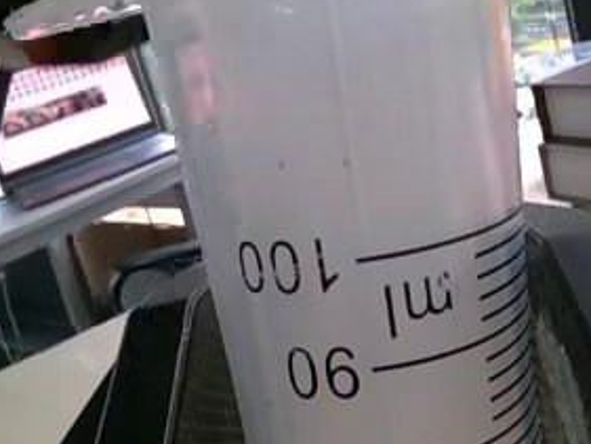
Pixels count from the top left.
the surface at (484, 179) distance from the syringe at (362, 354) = 0.7in.
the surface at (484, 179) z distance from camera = 2.9in.
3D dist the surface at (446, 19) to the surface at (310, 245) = 0.9in.
